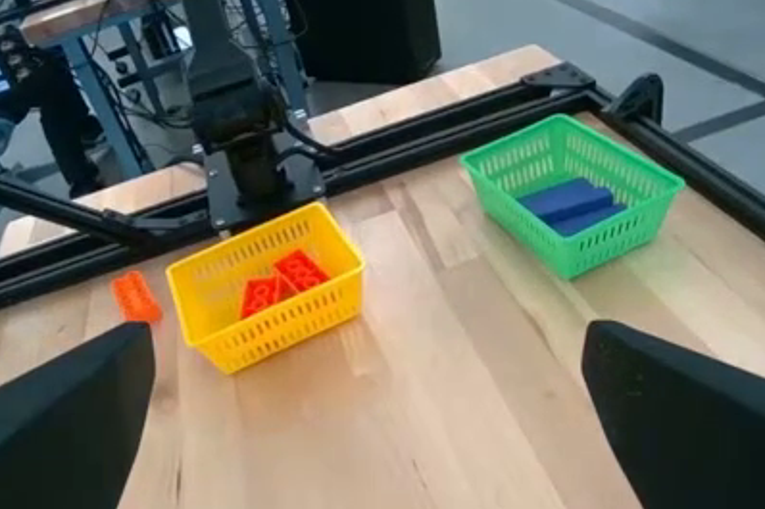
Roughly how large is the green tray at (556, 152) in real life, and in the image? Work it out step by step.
Physical size ≈ 16.4 cm
Edge pixels: (480, 148), (647, 242)
Size in pixels = sqrt((647 - 480)^2 + (242 - 148)^2) = 192 px
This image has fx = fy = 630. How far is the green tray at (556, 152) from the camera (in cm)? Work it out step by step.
Distance = focal length * physical size / size in pixels = 630 * 16.4 / 192 = 53.8 cm
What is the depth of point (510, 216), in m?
0.534
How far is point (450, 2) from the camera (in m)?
3.373
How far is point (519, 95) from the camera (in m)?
0.705
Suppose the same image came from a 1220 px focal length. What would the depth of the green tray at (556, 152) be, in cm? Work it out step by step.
Distance = focal length * physical size / size in pixels = 1220 * 16.4 / 192 = 104.2 cm
